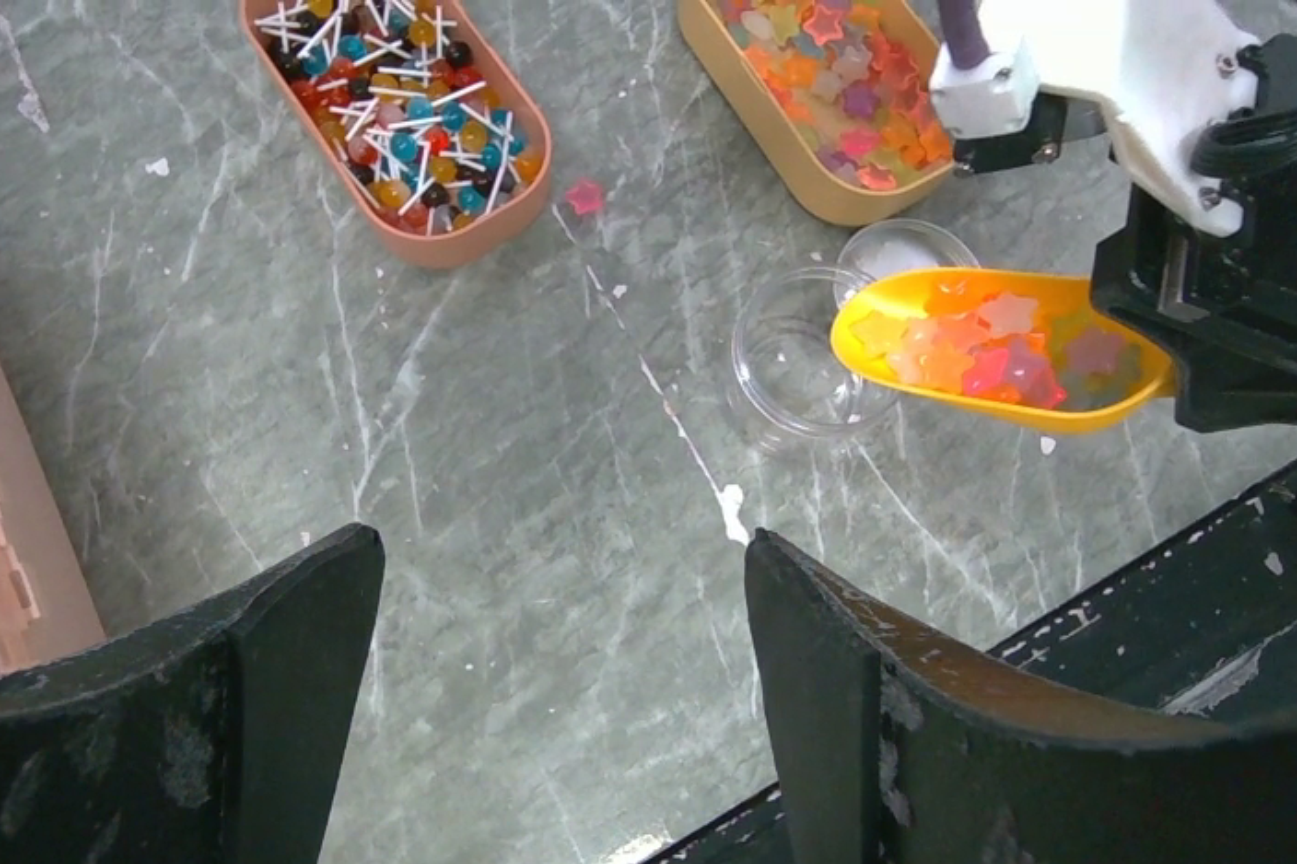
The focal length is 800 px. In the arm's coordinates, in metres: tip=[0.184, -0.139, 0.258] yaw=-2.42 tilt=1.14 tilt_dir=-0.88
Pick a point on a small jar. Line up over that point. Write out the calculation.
Small jar: pixel (804, 406)
Spot straight below the gripper: (539, 609)
Gap right in the picture ≈ 0.136 m
Gap up in the picture ≈ 0.108 m
Picture right, in the arm's axes = (cos(yaw), sin(yaw)) = (cos(-2.42), sin(-2.42)) = (-0.751, -0.661)
Picture up, in the arm's axes = (-sin(yaw), cos(yaw)) = (0.661, -0.751)
Move = gap right · picture right + gap up · picture up = 0.136 · (-0.751, -0.661) + 0.108 · (0.661, -0.751) = (-0.031, -0.171) m
Target = tip + move = (0.184, -0.139) + (-0.031, -0.171) = (0.153, -0.310) m
Length of the move = √((-0.031)² + (-0.171)²) = 0.174 m
Already lined up (within 0.02 m)? 0.174 ≥ 0.02, so no
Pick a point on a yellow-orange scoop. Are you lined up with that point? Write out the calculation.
Yellow-orange scoop: pixel (896, 295)
Spot straight below the gripper: (539, 609)
Gap right in the picture ≈ 0.142 m
Gap up in the picture ≈ 0.125 m
Picture right, in the arm's axes = (cos(yaw), sin(yaw)) = (cos(-2.42), sin(-2.42)) = (-0.751, -0.661)
Picture up, in the arm's axes = (-sin(yaw), cos(yaw)) = (0.661, -0.751)
Move = gap right · picture right + gap up · picture up = 0.142 · (-0.751, -0.661) + 0.125 · (0.661, -0.751) = (-0.024, -0.188) m
Target = tip + move = (0.184, -0.139) + (-0.024, -0.188) = (0.160, -0.327) m
Length of the move = √((-0.024)² + (-0.188)²) = 0.190 m
Lined up (within 0.02 m)? 0.190 ≥ 0.02, so no
